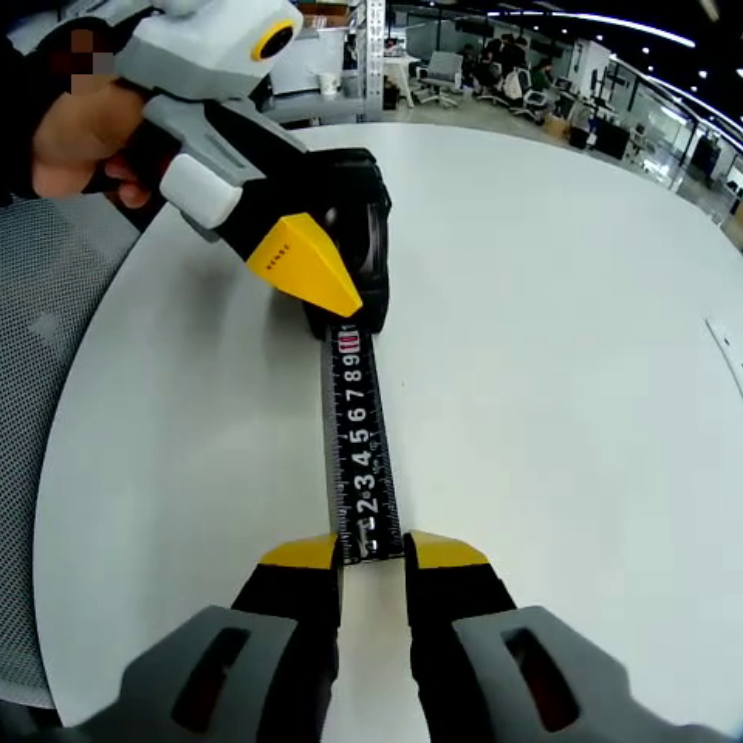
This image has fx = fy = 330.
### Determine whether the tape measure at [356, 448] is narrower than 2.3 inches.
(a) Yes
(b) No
a

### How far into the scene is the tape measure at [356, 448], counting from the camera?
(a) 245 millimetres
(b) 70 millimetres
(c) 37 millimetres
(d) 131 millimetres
d

